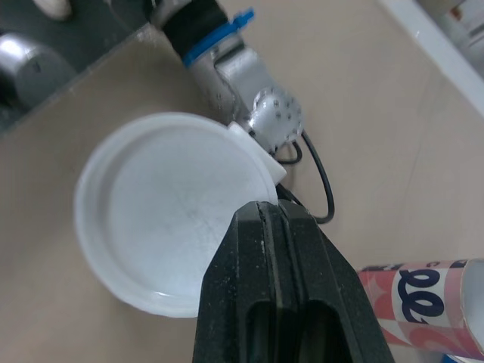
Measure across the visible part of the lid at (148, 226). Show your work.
True size ≈ 6.3 cm
Endpoints: (107, 286), (221, 124)
Size in the image = √((221 − 107)² + (286 − 124)²) = 198 px
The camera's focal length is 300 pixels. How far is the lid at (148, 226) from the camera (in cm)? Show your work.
Distance from the camera = focal length × true size ÷ size in the image = 300 × 6.3 ÷ 198 = 9.5 cm
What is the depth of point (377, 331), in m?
0.054
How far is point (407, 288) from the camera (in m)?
0.238
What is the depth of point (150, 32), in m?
0.295
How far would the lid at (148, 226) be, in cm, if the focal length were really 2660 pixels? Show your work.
Distance from the camera = focal length × true size ÷ size in the image = 2660 × 6.3 ÷ 198 = 84.6 cm
